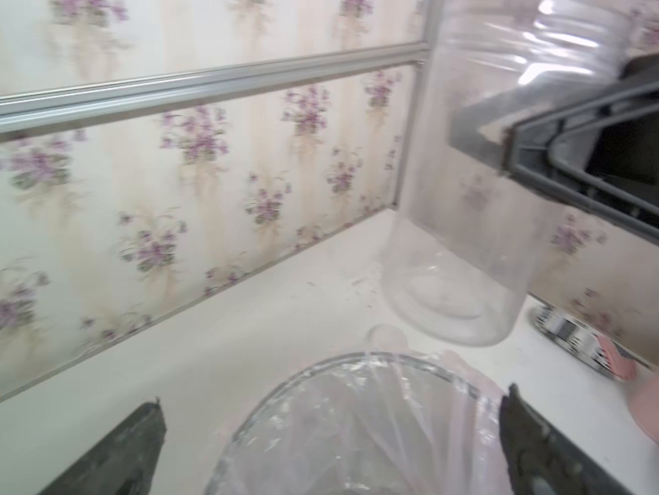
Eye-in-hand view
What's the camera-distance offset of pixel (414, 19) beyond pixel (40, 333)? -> Roughly 19.2 centimeters.
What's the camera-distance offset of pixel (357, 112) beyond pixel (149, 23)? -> Roughly 31.8 centimeters.
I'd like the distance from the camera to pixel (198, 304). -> It's roughly 70.8 centimeters from the lens.
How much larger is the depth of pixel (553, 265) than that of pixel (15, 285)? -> Approximately 27.5 centimeters.
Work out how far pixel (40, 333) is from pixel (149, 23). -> They're about 46.8 centimeters apart.
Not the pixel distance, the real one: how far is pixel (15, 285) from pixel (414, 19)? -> I get 86.4 centimeters.
